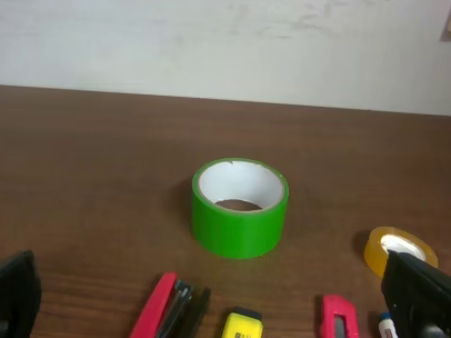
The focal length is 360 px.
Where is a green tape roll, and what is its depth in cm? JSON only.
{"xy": [238, 234], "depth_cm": 30.3}
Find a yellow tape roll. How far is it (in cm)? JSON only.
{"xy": [389, 238], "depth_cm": 32.5}
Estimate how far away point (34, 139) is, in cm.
48.0
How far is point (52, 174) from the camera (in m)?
0.415
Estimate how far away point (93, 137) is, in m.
0.495
